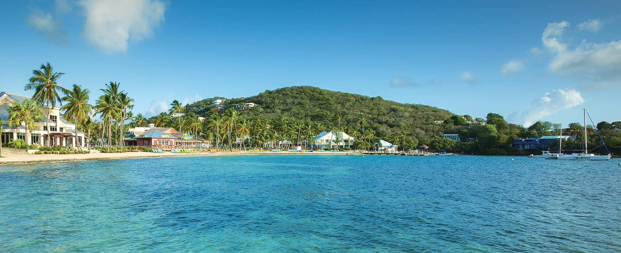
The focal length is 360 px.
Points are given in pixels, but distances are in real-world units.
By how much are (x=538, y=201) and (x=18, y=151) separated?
1979 inches

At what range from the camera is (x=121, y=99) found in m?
57.7

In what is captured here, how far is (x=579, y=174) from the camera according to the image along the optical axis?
124 feet

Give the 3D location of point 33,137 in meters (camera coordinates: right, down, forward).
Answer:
(-40.07, 1.58, 47.93)

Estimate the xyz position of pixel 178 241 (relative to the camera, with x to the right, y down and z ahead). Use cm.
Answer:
(-369, 320, 962)

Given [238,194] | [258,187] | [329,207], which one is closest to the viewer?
[329,207]

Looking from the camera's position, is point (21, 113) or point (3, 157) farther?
point (21, 113)

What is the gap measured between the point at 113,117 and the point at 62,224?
59.1 m

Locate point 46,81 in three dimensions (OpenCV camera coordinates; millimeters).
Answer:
(-34311, -5787, 43363)

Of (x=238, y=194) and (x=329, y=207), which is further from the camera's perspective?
(x=238, y=194)

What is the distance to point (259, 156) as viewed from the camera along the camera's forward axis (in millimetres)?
74292

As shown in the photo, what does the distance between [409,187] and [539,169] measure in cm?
2899

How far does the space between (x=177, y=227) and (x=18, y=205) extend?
25.2 ft

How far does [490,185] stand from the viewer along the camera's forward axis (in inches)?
1052

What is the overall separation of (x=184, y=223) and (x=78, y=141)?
200 feet

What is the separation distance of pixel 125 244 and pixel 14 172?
78.1 feet

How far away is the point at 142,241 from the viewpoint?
9.33 m

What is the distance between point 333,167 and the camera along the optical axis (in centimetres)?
4363

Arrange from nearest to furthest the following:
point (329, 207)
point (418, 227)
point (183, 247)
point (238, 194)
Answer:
point (183, 247) → point (418, 227) → point (329, 207) → point (238, 194)

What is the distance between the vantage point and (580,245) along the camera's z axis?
35.0 feet

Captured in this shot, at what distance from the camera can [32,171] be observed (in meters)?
26.7

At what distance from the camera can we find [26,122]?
135 feet

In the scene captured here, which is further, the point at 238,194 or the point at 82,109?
the point at 82,109
